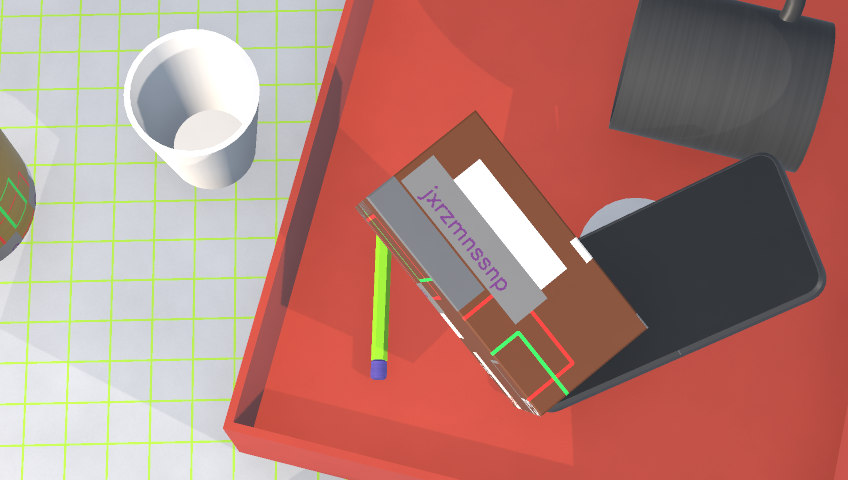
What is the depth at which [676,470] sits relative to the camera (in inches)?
33.91

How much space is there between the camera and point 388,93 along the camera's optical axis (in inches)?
36.04

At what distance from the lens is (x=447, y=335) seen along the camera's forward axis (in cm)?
88.0

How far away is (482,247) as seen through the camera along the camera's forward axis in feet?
2.498

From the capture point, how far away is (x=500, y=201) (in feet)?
2.504

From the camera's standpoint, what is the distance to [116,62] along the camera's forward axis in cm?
92.3

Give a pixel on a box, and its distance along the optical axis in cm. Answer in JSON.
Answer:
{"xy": [501, 266], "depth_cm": 76.2}

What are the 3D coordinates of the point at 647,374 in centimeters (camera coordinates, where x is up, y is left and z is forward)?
(-6.9, -11.5, 87.4)

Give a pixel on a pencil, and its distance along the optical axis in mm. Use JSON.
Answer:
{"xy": [380, 311], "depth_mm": 875}

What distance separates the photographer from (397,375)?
874 mm

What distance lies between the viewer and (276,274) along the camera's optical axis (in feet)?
2.681

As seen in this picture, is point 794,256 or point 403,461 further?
point 403,461

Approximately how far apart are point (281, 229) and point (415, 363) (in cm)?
10.9

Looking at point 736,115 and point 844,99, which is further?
point 844,99

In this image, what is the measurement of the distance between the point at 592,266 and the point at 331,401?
176mm

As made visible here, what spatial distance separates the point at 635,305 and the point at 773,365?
90 millimetres

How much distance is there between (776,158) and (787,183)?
45 millimetres

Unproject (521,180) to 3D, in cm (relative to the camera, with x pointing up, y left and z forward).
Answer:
(2.7, -4.4, 76.5)
